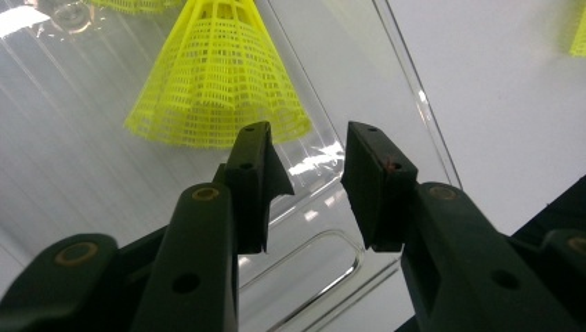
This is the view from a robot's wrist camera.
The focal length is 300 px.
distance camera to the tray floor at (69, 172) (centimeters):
13
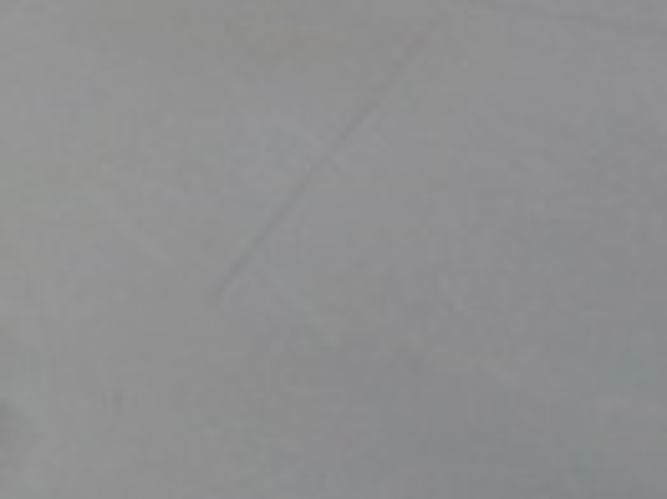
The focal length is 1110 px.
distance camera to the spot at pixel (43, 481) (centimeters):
18
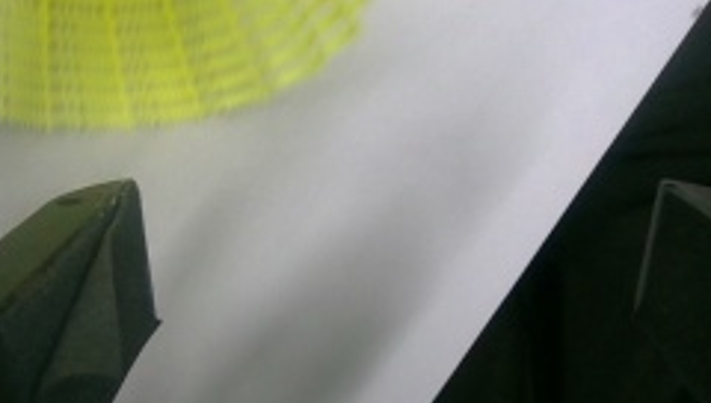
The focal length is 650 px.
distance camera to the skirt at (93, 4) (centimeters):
11
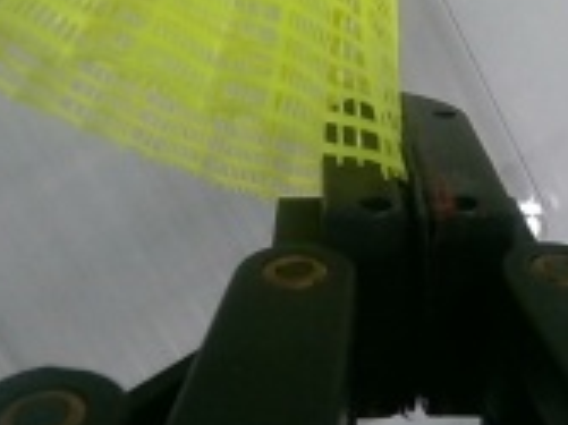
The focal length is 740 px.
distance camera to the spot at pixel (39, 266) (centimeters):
20
